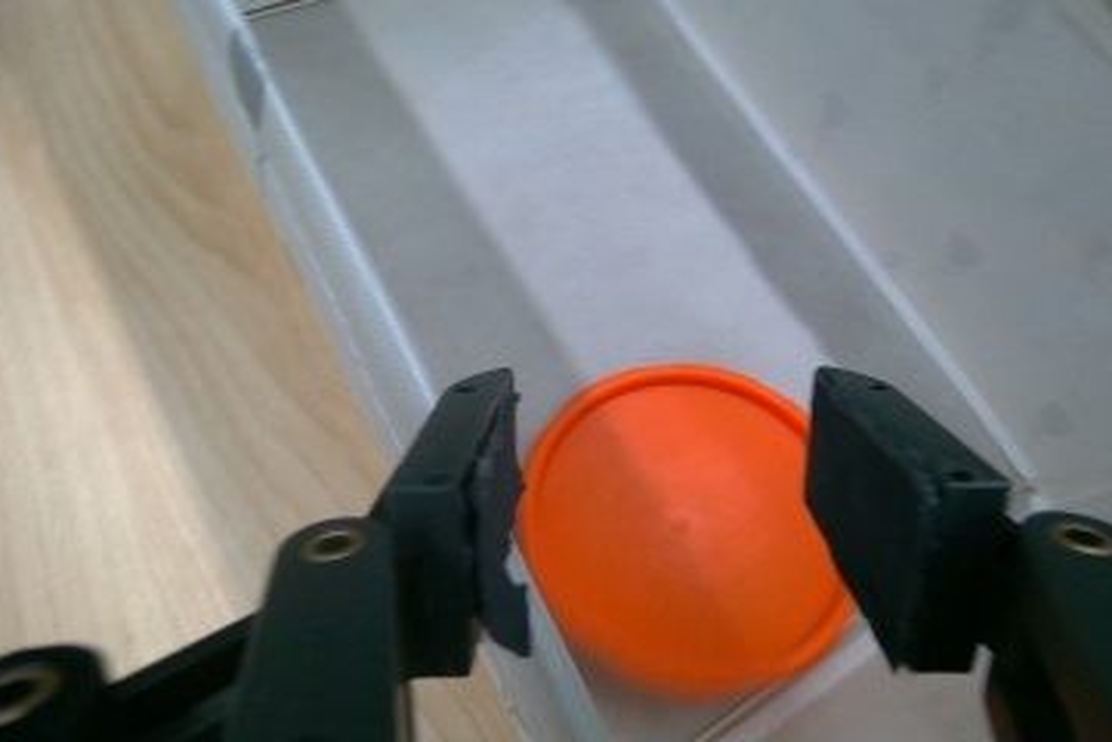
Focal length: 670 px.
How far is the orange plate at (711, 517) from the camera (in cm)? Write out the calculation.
Physical span ≈ 13.6 cm
Edges: (637, 372), (715, 694)
Span in the image = √((715 − 637)² + (694 − 372)²) = 331 px
Distance from the camera = focal length × physical span ÷ span in the image = 670 × 13.6 ÷ 331 = 27.5 cm
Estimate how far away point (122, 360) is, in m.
0.300
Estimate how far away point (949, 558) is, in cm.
7.2
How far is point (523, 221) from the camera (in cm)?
36.0
